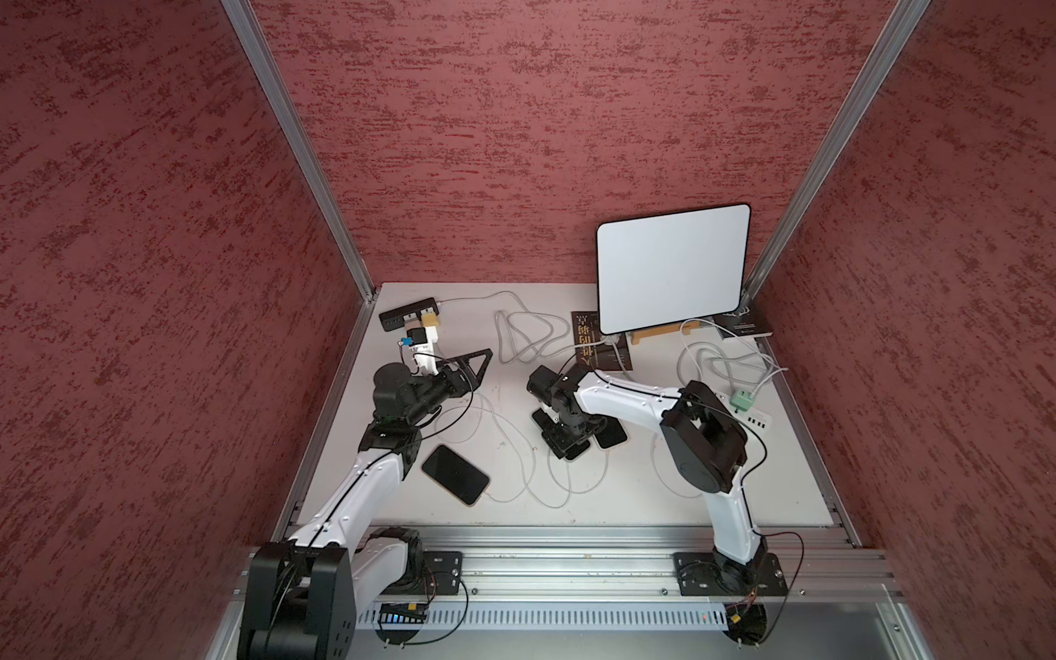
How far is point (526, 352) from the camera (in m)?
1.075
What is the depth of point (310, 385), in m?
0.977
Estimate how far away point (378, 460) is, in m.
0.567
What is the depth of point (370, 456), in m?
0.579
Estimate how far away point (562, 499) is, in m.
0.843
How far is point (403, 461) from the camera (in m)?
0.602
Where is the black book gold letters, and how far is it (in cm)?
(610, 354), 106.9 cm
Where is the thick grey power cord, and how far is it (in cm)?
(501, 350), 109.4 cm
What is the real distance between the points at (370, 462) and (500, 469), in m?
0.374
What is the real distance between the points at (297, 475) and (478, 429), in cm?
42.7
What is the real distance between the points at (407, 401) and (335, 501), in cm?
18.4
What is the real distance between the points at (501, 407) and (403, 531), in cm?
36.2
